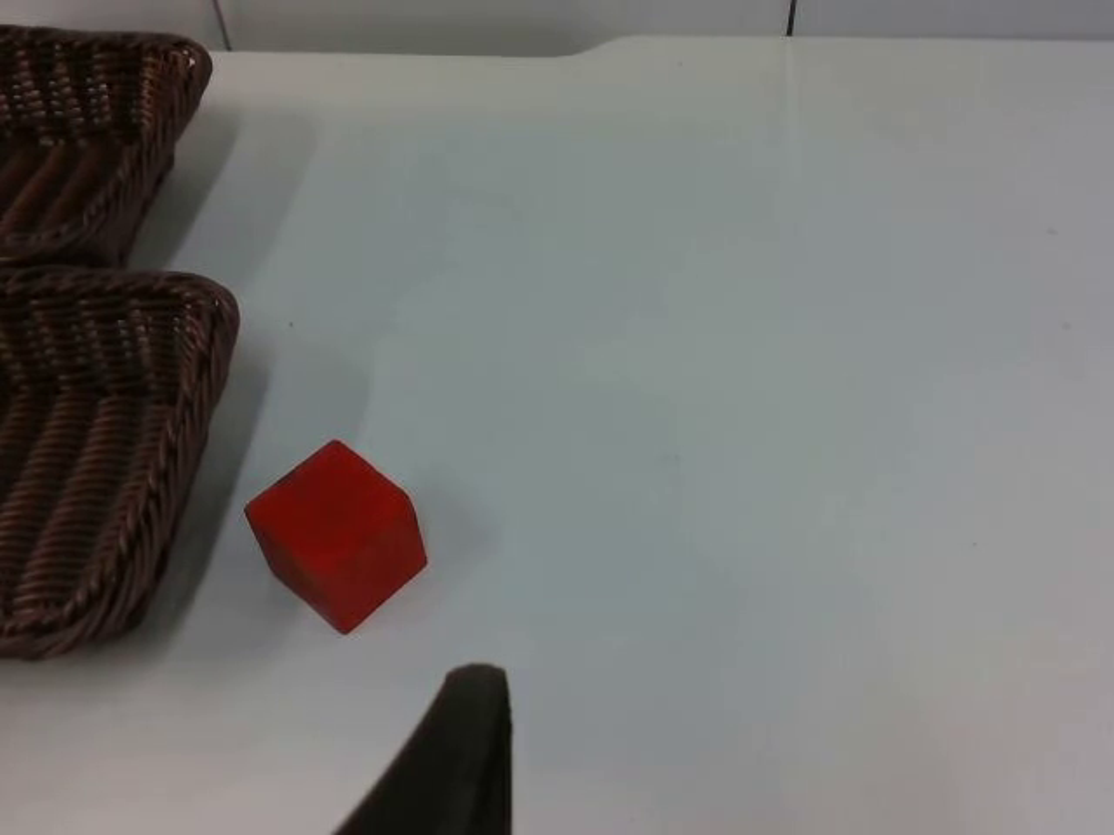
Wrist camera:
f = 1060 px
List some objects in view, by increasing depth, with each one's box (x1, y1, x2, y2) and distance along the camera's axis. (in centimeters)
red cube: [245, 440, 426, 633]; 41.3 cm
brown wicker basket: [0, 268, 238, 658]; 51.4 cm
brown wicker basket: [0, 26, 212, 266]; 64.5 cm

